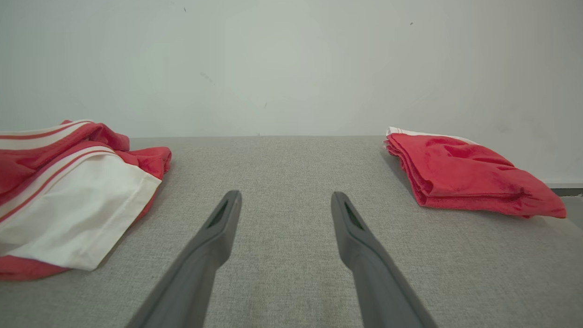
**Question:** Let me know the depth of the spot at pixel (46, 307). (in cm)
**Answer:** Around 15.6cm.

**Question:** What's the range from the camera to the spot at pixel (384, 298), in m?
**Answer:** Around 0.062m.

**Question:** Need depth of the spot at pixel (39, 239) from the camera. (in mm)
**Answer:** Around 169mm.

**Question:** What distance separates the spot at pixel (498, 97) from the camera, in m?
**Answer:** Around 0.637m.

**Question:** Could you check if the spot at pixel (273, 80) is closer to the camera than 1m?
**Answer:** Yes.

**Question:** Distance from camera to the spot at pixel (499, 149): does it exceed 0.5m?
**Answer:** Yes.

